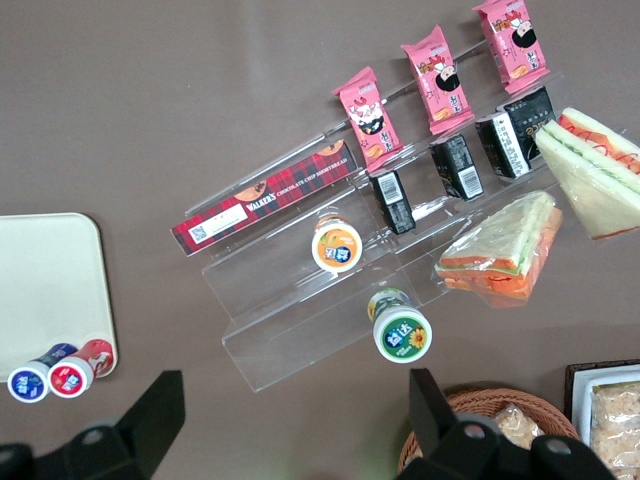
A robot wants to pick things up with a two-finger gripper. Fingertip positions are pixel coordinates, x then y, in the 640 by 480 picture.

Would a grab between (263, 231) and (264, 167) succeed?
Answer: Yes

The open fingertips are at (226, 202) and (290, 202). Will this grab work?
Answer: No

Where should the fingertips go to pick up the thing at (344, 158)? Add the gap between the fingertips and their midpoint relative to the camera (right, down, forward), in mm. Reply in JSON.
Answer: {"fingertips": [[255, 176], [277, 219]], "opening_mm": 62, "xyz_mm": [-74, -55, 495]}

